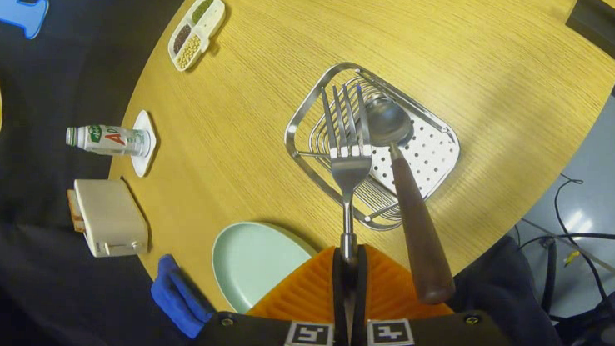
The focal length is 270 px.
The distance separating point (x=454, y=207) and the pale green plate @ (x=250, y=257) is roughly 0.251m.
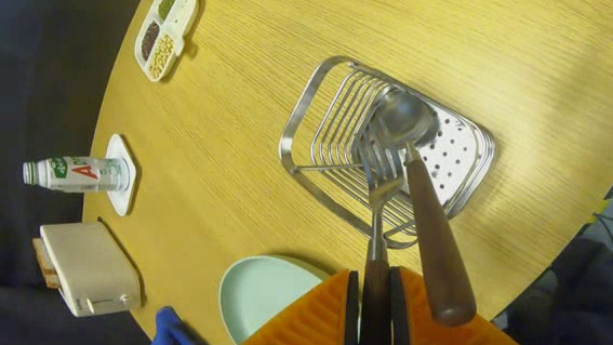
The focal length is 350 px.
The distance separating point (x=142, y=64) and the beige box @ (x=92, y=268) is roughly 0.405m.
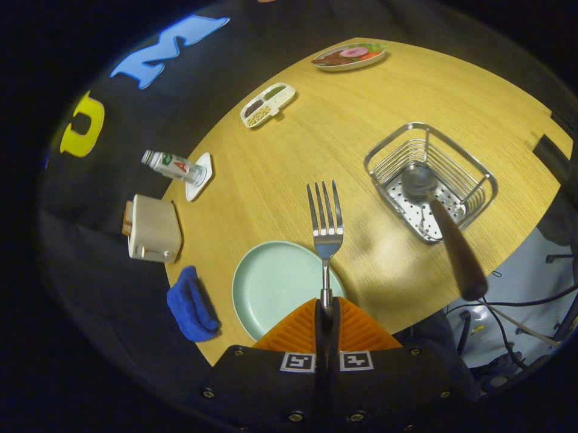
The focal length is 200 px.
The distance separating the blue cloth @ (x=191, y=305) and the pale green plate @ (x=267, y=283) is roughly 0.215m.
